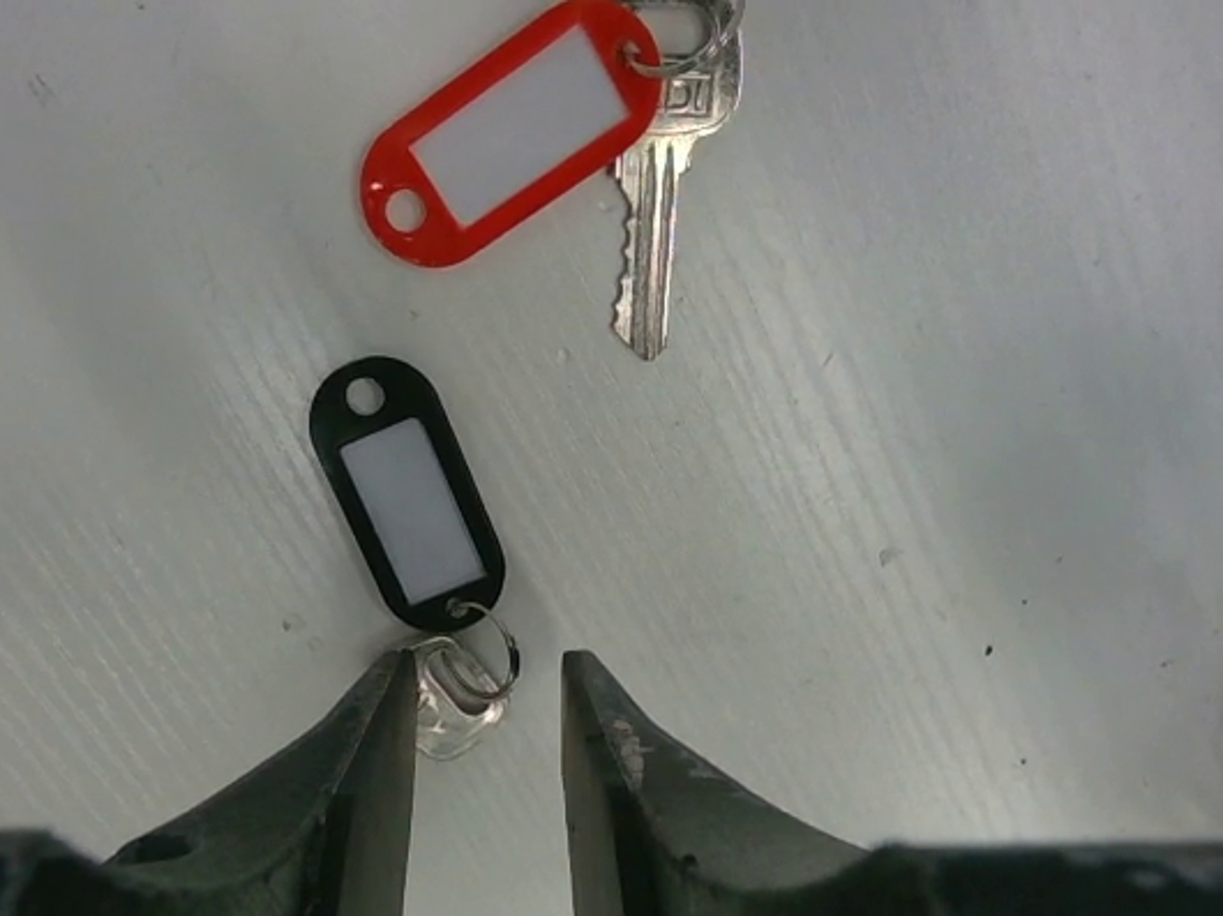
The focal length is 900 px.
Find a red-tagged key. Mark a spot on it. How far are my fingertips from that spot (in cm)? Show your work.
Where the fingertips would meet: at (484, 668), depth ≈ 14.9 cm
Red-tagged key: at (554, 102), depth ≈ 13.0 cm
Ahead = object depth - fingertip depth = 13.0 - 14.9 = -1.9 cm
Right of the fingertips ≈ 1.1 cm
Down from the fingertips ≈ -8.4 cm
Straight-line distance = √(ahead² + right² + down²) = √((-1.9)² + 1.1² + (-8.4)²) = 8.7 cm
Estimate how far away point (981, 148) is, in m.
0.136
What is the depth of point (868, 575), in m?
0.157
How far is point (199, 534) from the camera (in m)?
0.153
